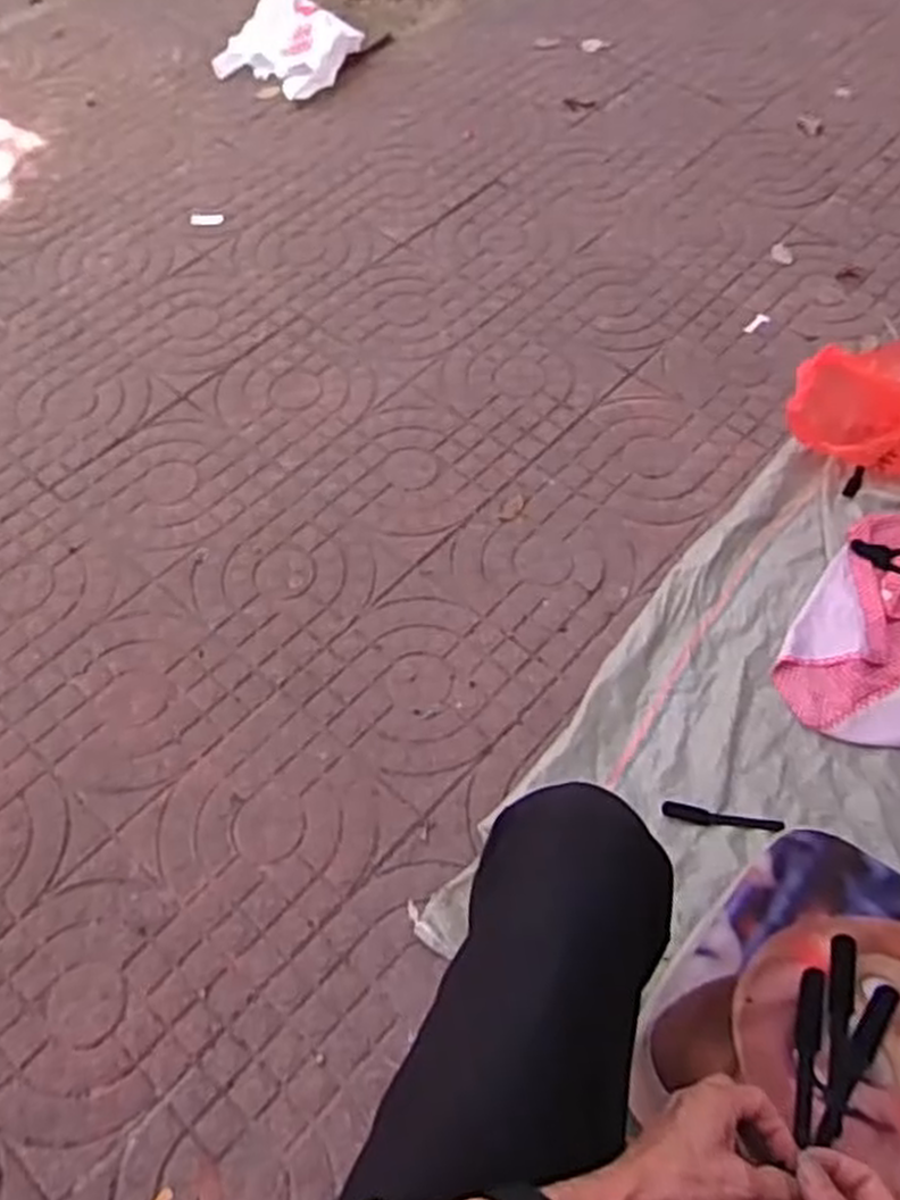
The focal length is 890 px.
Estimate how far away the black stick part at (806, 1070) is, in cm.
64.5
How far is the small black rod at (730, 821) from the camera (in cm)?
99.2
